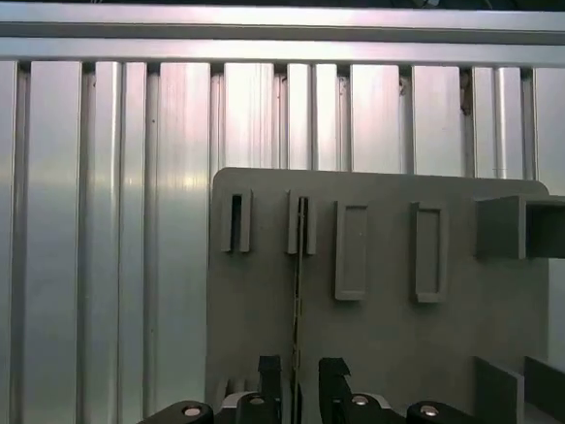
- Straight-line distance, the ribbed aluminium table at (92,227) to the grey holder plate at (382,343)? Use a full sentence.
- Measured in 3D, the distance from the ribbed aluminium table at (92,227) to the grey holder plate at (382,343) is 18.8 cm.
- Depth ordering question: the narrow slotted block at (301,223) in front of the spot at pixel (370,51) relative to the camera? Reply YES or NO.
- YES.
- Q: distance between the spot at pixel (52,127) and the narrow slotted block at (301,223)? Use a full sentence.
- The real-world distance between the spot at pixel (52,127) and the narrow slotted block at (301,223) is approximately 16.5 cm.
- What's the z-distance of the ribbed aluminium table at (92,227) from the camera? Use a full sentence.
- The distance between the lens and the ribbed aluminium table at (92,227) is 23.1 cm.
